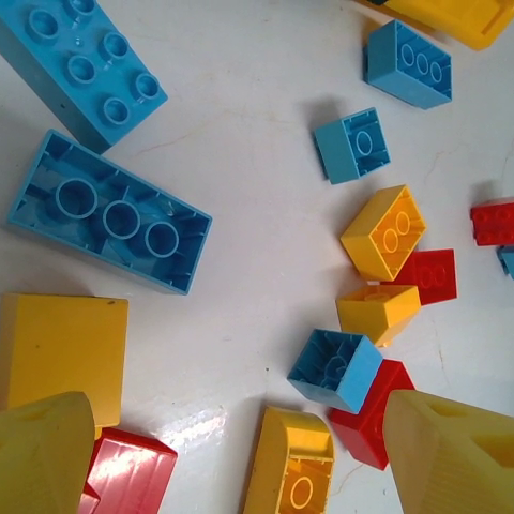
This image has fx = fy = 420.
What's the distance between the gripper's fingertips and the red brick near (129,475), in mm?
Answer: 75 mm
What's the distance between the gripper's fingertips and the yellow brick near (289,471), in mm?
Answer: 107 mm
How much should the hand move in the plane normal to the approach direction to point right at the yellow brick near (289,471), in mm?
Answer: right: 23 mm, then down: 90 mm
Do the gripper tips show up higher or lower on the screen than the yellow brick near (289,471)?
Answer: higher
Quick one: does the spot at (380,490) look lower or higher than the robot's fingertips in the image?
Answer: lower
